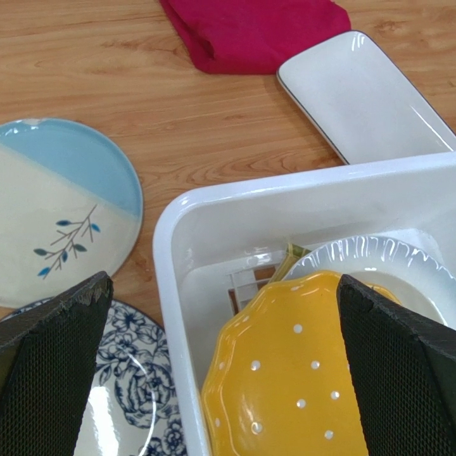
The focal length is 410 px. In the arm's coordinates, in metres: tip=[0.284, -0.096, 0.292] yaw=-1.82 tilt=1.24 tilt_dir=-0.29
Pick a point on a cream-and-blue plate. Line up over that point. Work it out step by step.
Cream-and-blue plate: pixel (33, 209)
Going straight down, the gripper lands at: (183, 348)
Gap right in the picture ~ -0.162 m
Gap up in the picture ~ 0.133 m
Picture right, in the arm's axes = (cos(yaw), sin(yaw)) = (cos(-1.82), sin(-1.82)) = (-0.247, -0.969)
Picture up, in the arm's axes = (-sin(yaw), cos(yaw)) = (0.969, -0.247)
Move = gap right * picture right + gap up * picture up = -0.162 * (-0.247, -0.969) + 0.133 * (0.969, -0.247) = (0.169, 0.124) m
Goal = tip + move = (0.284, -0.096) + (0.169, 0.124) = (0.453, 0.028) m
Length of the move = sqrt(0.169**2 + 0.124**2) = 0.210 m
Already lined up (within 0.02 m)? 0.210 >= 0.02, so no
